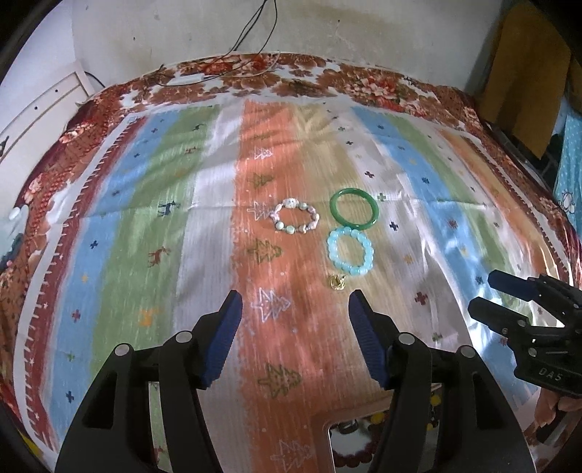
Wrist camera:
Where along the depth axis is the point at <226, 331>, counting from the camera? 3.6 in.
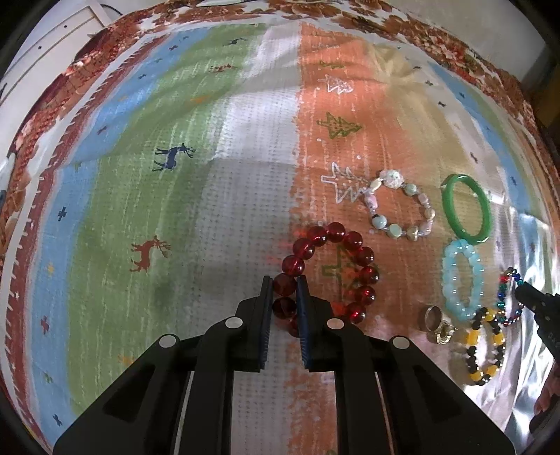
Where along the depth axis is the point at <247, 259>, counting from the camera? 5.1 in.
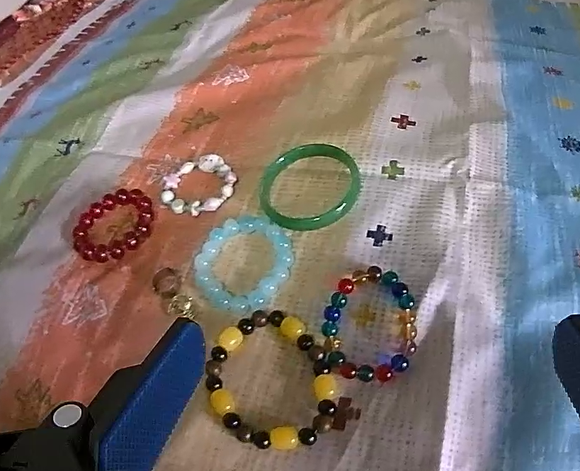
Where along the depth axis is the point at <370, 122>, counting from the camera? 13.6 in.
